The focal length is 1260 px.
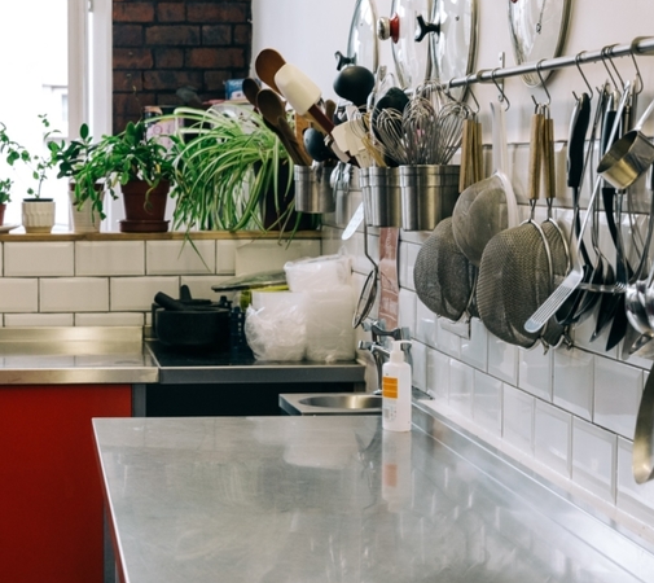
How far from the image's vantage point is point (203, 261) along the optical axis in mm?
3786

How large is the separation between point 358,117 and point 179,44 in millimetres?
2768

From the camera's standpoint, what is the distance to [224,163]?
3.67 m

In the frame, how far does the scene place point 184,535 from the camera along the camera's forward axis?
5.62ft

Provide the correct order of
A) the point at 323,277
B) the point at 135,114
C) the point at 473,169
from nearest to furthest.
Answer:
the point at 473,169 < the point at 323,277 < the point at 135,114

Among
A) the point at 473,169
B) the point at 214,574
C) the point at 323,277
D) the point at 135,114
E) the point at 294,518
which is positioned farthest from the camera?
the point at 135,114

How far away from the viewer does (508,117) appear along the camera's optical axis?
2214 mm

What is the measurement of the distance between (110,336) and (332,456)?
1638 millimetres

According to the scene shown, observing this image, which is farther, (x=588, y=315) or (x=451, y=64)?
(x=451, y=64)

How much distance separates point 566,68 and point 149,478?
933 millimetres

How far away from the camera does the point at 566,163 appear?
6.21ft

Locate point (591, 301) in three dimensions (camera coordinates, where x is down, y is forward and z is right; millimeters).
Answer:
(13, 1717, 363)

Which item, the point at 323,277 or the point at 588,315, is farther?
the point at 323,277

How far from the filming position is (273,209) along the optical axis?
3822mm

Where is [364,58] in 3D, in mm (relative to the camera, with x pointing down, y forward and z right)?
(-581, 3140, 94)

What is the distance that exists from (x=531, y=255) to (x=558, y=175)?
19 centimetres

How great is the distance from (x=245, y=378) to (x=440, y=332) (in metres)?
0.73

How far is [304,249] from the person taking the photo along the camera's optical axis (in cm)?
383

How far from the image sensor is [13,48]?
5.33 m

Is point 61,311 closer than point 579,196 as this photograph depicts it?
No

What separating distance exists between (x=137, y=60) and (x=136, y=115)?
23cm

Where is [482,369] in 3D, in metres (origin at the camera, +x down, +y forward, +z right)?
(0.15, 2.33, 0.29)

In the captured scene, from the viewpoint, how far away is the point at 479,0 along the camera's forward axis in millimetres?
2343
